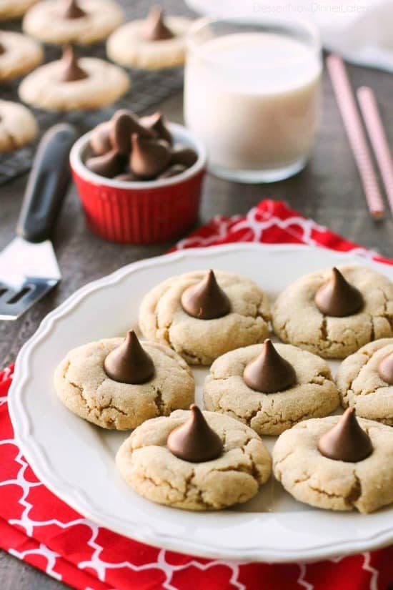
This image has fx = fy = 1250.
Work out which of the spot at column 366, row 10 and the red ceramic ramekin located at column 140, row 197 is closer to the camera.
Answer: The red ceramic ramekin located at column 140, row 197
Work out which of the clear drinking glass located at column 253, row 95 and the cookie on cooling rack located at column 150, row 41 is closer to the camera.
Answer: The clear drinking glass
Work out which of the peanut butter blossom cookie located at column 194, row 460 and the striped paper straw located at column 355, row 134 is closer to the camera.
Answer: The peanut butter blossom cookie
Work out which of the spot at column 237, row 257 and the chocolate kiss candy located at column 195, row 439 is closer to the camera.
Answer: The chocolate kiss candy located at column 195, row 439
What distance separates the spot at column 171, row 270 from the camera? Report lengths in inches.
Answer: 25.2 in
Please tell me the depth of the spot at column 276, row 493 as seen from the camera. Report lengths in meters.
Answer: 0.530 m
